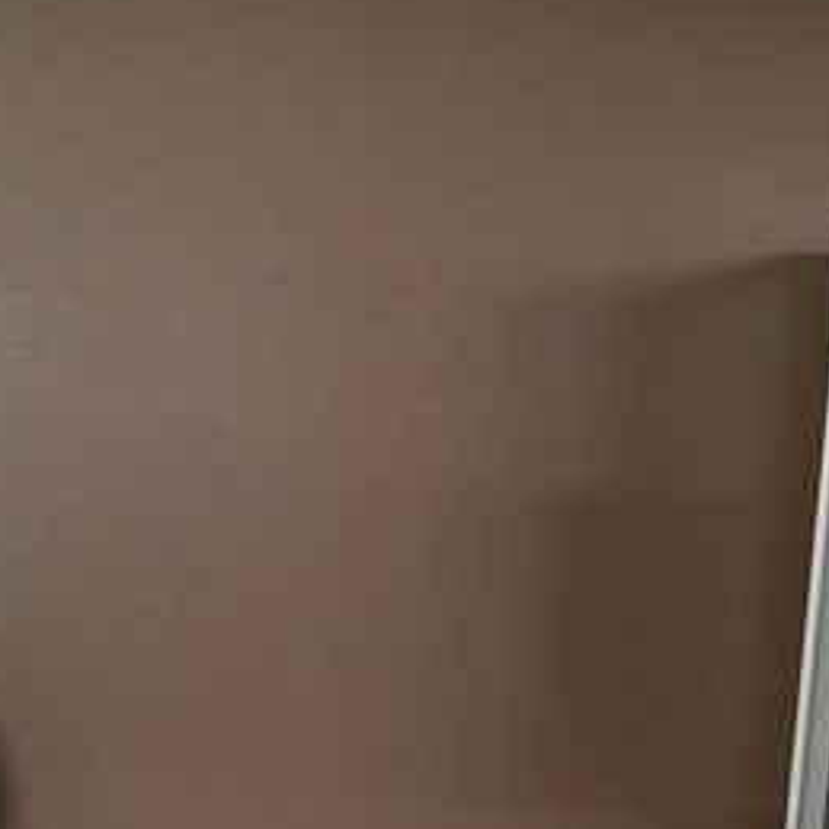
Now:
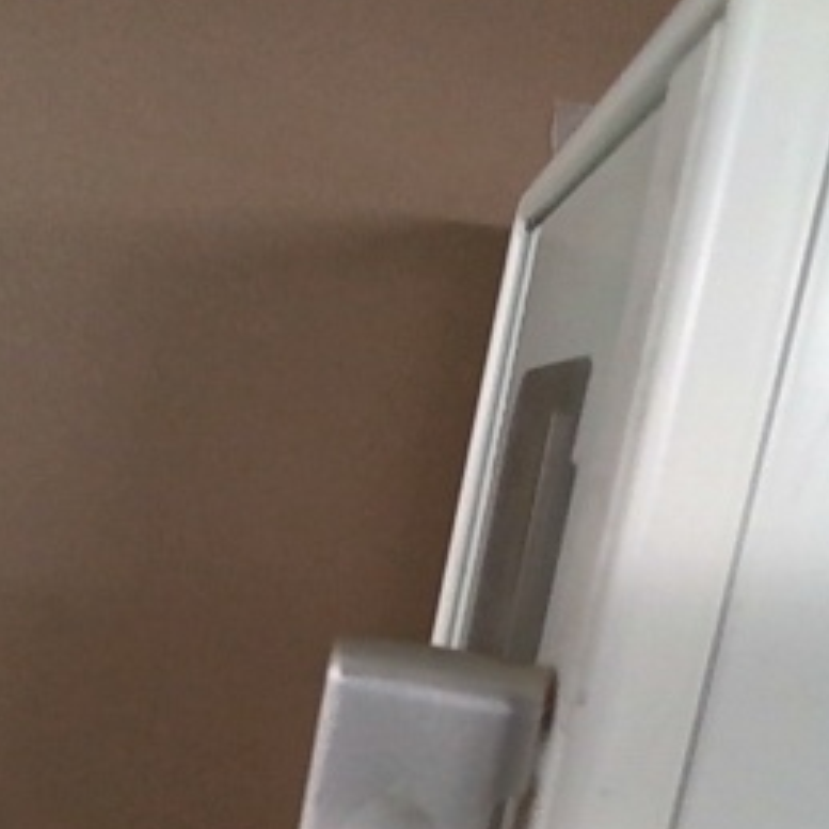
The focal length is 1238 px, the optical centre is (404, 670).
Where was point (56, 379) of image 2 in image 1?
[570, 369]
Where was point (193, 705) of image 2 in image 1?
[662, 553]
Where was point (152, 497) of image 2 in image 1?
[629, 431]
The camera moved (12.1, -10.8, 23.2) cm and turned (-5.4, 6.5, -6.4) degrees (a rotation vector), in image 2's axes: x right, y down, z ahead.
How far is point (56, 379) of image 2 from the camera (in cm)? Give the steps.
Match in image 1: (570, 369)
Lens distortion: small
Corrected for the turn = (570, 369) rotated by (5.4, -6.5, 6.4) degrees = (471, 259)
Parallax in x = 471 − 56 = 415 px
Pixels from centre = 471 − 404 = 67 px
Depth = (focal length × move right − pixels from centre × move ahead) ÷ parallax = (1238 × 12.1 − 67 × 23.2) ÷ 415 = (14979.8 − 1554.4) ÷ 415 = 13425.4 ÷ 415 = 32.4 cm
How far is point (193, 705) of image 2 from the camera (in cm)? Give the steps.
Match in image 1: (662, 553)
Lens distortion: small
Corrected for the turn = (662, 553) rotated by (5.4, -6.5, 6.4) degrees = (538, 459)
Parallax in x = 538 − 193 = 345 px
Pixels from centre = 538 − 404 = 134 px
Depth = (focal length × move right − pixels from centre × move ahead) ÷ parallax = (1238 × 12.1 − 134 × 23.2) ÷ 345 = (14979.8 − 3108.8) ÷ 345 = 11871 ÷ 345 = 34.4 cm
